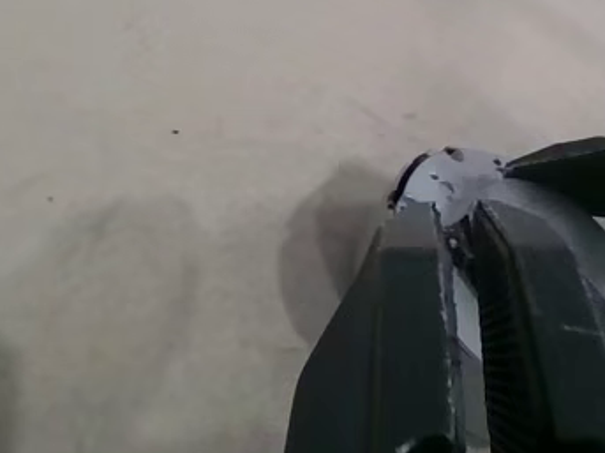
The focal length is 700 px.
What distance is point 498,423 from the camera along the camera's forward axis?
7.2 cm

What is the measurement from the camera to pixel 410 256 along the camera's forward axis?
0.256 ft

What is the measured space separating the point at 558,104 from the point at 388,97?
0.397 feet

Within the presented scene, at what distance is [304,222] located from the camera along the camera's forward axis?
23.0 centimetres

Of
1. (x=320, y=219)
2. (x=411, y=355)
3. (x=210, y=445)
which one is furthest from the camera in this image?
(x=320, y=219)

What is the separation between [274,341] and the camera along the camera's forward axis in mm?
199

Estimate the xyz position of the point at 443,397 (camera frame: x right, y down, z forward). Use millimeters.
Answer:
(13, 15, 61)

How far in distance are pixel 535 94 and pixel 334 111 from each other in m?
0.141

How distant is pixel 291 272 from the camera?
216 mm

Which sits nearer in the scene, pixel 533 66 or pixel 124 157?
pixel 124 157

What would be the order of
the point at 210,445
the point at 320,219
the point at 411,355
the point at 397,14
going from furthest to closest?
the point at 397,14 → the point at 320,219 → the point at 210,445 → the point at 411,355

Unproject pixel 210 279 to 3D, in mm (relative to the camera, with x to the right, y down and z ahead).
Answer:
(-26, 15, 203)

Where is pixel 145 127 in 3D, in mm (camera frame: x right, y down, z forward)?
(-50, -32, 227)

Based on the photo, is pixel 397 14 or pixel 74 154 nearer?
pixel 74 154

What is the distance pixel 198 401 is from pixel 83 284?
4.3cm

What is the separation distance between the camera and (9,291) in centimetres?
17.8

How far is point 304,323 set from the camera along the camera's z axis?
0.206 m

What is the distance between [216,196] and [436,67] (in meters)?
0.157

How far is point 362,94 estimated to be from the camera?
28.8 cm

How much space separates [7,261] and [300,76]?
0.140 meters

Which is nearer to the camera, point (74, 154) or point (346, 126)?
point (74, 154)

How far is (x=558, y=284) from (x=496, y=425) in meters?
0.017

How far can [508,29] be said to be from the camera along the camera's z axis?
0.392m
